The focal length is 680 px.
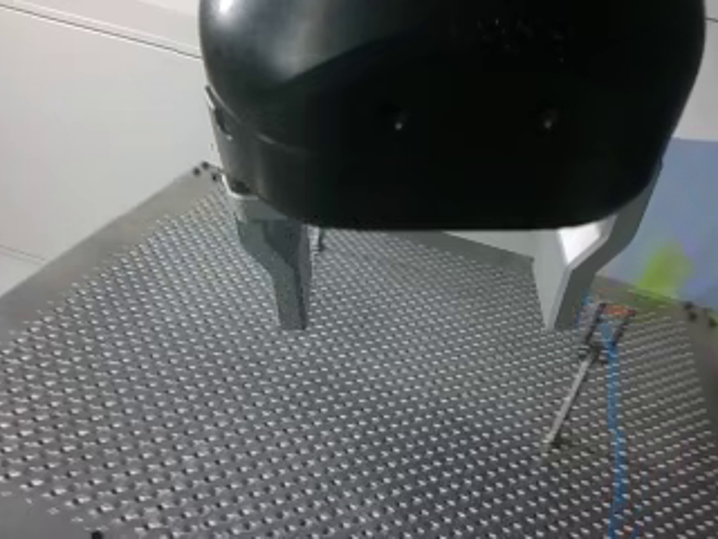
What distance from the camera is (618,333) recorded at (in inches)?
24.28

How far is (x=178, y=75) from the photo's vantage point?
1550 mm

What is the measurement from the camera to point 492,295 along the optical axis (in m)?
0.917

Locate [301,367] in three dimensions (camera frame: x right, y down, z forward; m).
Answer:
(-0.060, 0.103, 0.715)

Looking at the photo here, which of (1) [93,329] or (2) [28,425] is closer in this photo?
(2) [28,425]

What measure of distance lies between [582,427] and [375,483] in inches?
9.88

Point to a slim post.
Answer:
[573, 389]

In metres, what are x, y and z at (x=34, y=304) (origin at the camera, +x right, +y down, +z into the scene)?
(-0.340, 0.037, 0.726)

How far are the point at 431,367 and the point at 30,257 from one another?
1.580 metres

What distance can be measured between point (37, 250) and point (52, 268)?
128.7cm

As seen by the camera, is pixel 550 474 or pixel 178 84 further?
pixel 178 84

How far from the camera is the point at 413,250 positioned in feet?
3.232

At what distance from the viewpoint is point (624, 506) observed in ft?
2.059

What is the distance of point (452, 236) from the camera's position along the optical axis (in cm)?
104.5

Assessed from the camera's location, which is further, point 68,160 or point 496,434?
point 68,160

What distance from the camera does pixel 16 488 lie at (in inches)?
20.78

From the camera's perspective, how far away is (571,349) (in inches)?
33.02

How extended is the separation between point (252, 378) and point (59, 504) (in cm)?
21.5
